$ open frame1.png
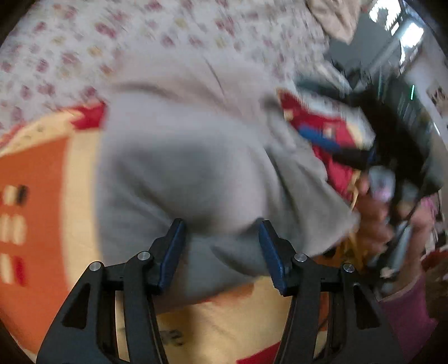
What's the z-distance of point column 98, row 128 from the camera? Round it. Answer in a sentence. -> It's roughly 21 cm from the lens.
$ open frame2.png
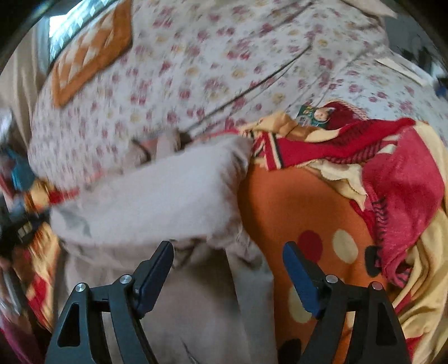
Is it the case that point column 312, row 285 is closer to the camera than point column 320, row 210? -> Yes
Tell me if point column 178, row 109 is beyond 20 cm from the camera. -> Yes
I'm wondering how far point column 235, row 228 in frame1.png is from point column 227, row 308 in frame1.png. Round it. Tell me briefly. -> Around 9 cm, point to point.
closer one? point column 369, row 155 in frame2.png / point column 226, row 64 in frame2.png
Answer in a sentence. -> Point column 369, row 155 in frame2.png is nearer.
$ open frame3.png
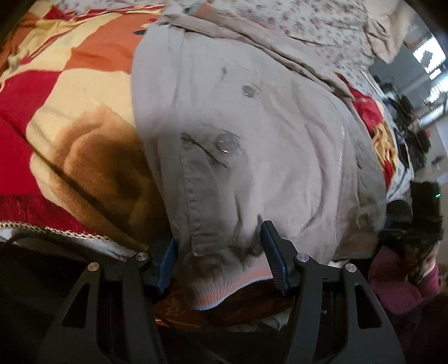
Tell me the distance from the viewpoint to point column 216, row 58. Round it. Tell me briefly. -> 16 cm from the camera.
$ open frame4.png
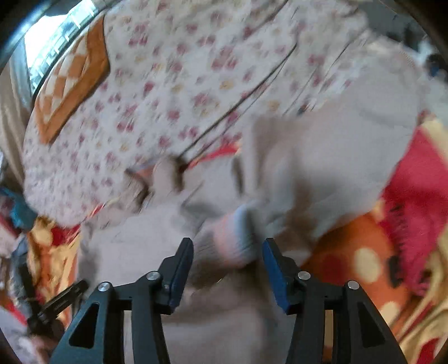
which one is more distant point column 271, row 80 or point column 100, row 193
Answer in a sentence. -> I think point column 100, row 193.
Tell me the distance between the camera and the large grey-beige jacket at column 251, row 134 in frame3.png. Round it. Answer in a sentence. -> Its depth is about 14 cm.
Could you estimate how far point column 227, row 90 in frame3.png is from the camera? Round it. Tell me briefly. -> Estimated at 15 cm.
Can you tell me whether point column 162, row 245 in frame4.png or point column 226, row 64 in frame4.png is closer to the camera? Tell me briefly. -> Looks like point column 162, row 245 in frame4.png.
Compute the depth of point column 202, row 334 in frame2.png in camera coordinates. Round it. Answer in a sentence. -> Its depth is about 11 cm.
